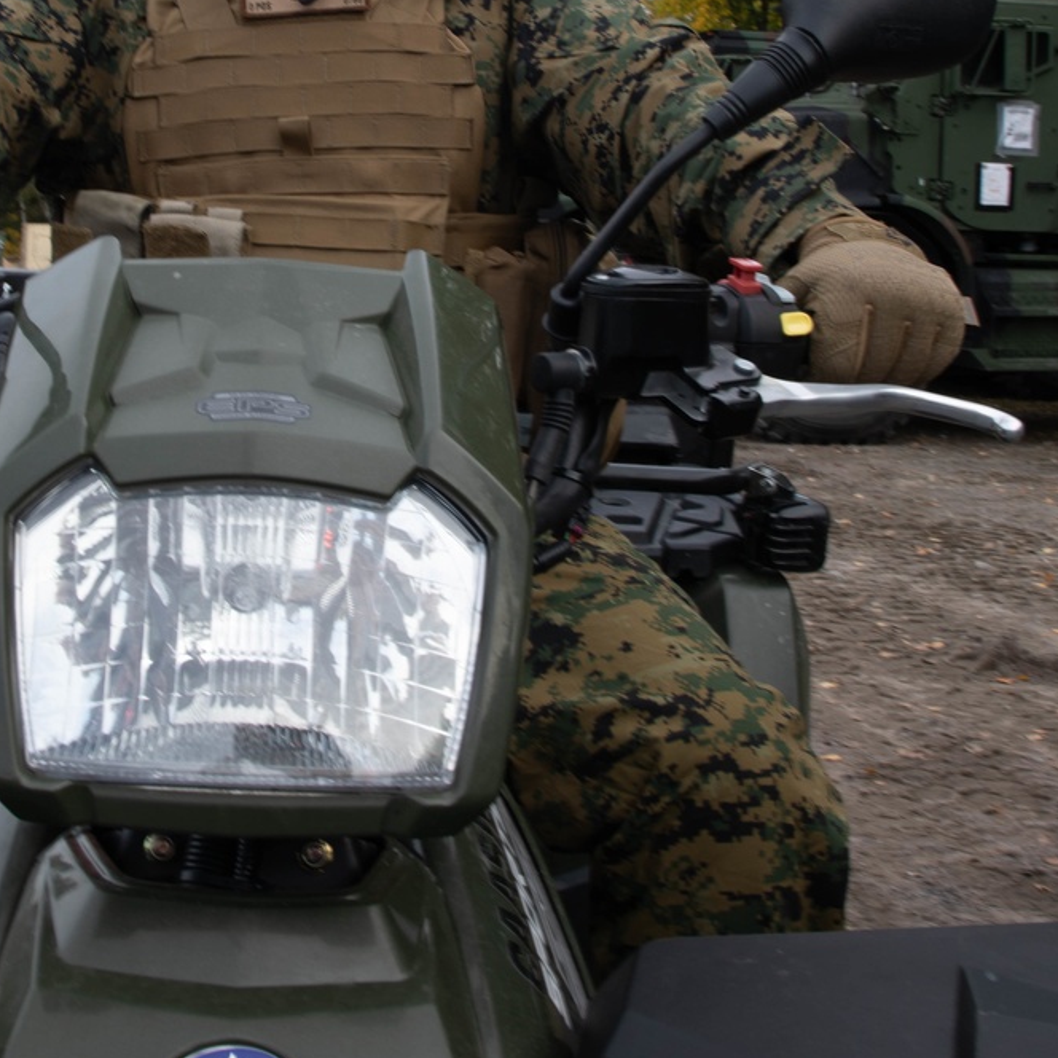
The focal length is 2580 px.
The headlight lens length? Tell me briefly.
Roughly 21 cm at its longest.
Find the distance between the headlight lens at column 246, row 633 and the man riding atv at column 341, row 163. Tell me briefly.
About 87 cm.
